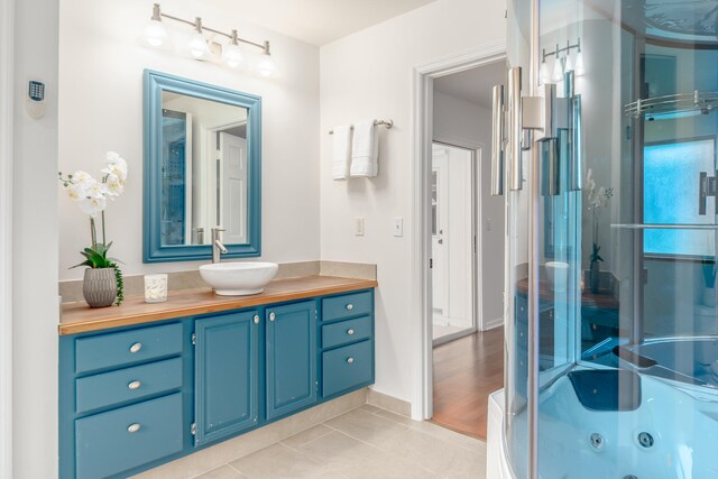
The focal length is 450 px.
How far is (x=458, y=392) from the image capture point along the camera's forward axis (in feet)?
10.1

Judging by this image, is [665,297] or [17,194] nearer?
[665,297]

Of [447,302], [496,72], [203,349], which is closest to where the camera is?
[203,349]

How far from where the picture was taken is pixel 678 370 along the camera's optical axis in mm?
1123

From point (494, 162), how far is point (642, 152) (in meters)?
0.35

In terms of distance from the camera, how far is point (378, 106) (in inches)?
112

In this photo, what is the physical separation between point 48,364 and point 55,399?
13 cm

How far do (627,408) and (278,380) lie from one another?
1.63 m

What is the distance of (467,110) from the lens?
15.0ft

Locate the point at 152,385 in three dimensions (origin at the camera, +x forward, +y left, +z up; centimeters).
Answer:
(185, 85, -60)

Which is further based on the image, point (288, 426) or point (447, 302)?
point (447, 302)

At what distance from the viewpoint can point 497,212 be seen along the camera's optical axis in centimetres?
493

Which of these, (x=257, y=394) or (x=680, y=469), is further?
(x=257, y=394)

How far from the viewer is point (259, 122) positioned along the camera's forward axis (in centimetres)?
278

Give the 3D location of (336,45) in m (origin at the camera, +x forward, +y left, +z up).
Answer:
(3.07, 0.16, 1.32)

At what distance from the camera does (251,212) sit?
2.76 m

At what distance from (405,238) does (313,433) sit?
1.22 meters

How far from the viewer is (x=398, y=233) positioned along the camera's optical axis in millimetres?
2744

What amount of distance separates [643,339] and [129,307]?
6.22 feet

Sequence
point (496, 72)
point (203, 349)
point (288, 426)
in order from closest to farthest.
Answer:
point (203, 349)
point (288, 426)
point (496, 72)

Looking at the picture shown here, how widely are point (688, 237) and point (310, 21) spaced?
2395 mm

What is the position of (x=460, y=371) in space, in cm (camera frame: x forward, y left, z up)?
(352, -79, -103)

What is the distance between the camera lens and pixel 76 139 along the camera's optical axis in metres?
2.08
